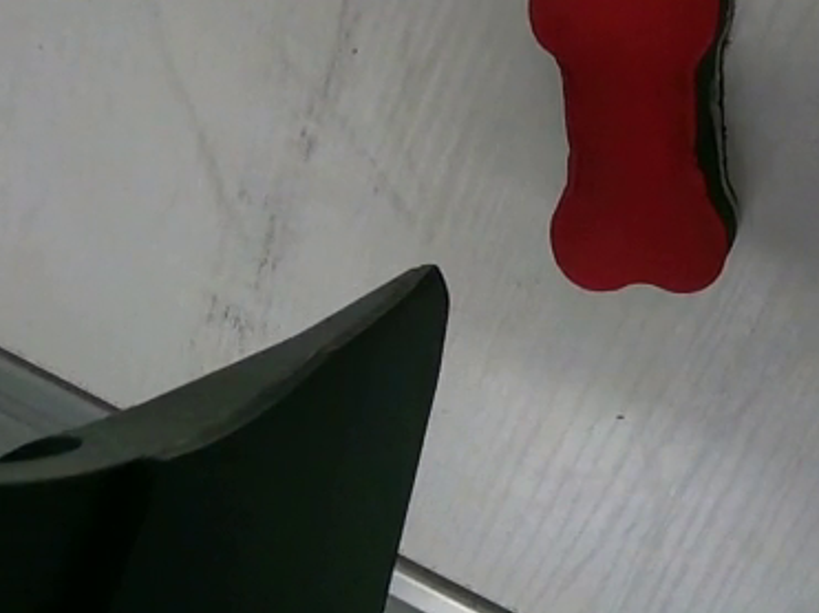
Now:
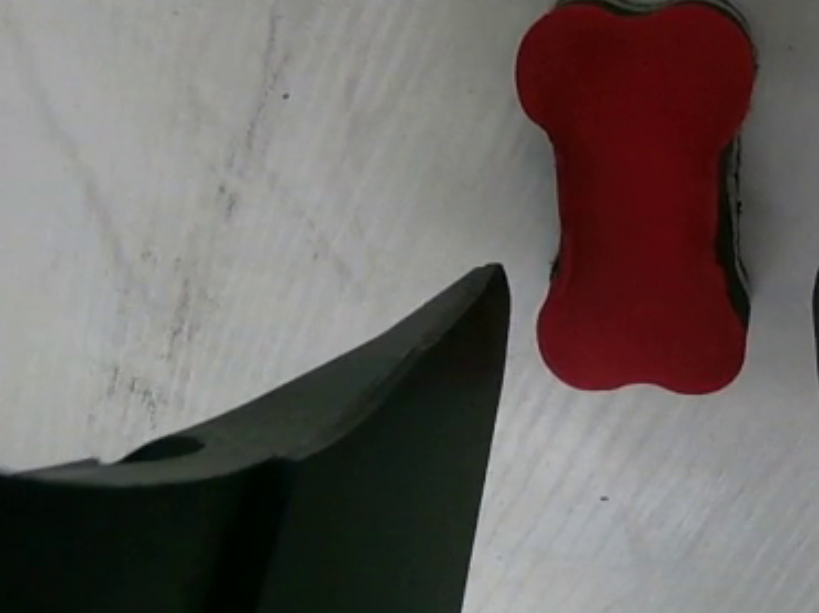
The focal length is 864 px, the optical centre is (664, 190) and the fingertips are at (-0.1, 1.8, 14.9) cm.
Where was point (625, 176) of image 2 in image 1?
[618, 91]
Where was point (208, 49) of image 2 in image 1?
[296, 15]
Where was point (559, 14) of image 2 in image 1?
out of view
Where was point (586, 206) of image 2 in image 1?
[587, 121]
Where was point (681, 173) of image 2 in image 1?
[663, 86]
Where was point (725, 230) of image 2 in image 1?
[707, 143]
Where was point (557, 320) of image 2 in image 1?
[566, 227]
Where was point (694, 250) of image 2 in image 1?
[677, 156]
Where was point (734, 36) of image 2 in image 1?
out of view
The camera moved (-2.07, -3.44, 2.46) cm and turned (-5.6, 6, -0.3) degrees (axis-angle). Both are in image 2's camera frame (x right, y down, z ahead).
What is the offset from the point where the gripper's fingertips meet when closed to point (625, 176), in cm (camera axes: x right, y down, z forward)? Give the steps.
In image 1: (618, 91)
Lens distortion: small
Without the rotation = (618, 91) rotated by (5.6, -6, 0.3) degrees = (526, 2)
Disparity in y = 2 - 176 = -174 px
Pixels from centre = 2 - 190 = -188 px
Depth = (focal length * move down - pixels from centre * move ahead) / disparity = (864 * (-3.44) - (-188) * 2.46) / (-174) = (-2972.16 - (-462.48)) / (-174) = -2509.68 / (-174) = 14.4 cm
Right of the camera = (x - centre x) * depth / focal length = (625 - 664) * 14.4 / 864 = -0.7 cm
Down from the camera = (y - centre y) * depth / focal length = (176 - 190) * 14.4 / 864 = -0.2 cm
From the fingertips = (right, down, depth) - fingertips = (-0.7, -0.2, 14.4) - (-0.1, 1.8, 14.9) = (-0.6, -2.0, -0.5) cm
Between the fingers? maybe
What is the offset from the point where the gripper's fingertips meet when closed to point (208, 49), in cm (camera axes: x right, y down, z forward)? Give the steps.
In image 1: (296, 15)
Lens distortion: small
Without the rotation = (296, 15) rotated by (5.6, -6, 0.3) degrees = (173, -89)
Disparity in y = -89 - 49 = -138 px
Pixels from centre = -89 - 190 = -279 px
Depth = (focal length * move down - pixels from centre * move ahead) / disparity = (864 * (-3.44) - (-279) * 2.46) / (-138) = (-2972.16 - (-686.34)) / (-138) = -2285.82 / (-138) = 16.6 cm
Right of the camera = (x - centre x) * depth / focal length = (208 - 664) * 16.6 / 864 = -8.8 cm
Down from the camera = (y - centre y) * depth / focal length = (49 - 190) * 16.6 / 864 = -2.7 cm
From the fingertips = (right, down, depth) - fingertips = (-8.8, -2.7, 16.6) - (-0.1, 1.8, 14.9) = (-8.7, -4.5, 1.7) cm
Between the fingers? no
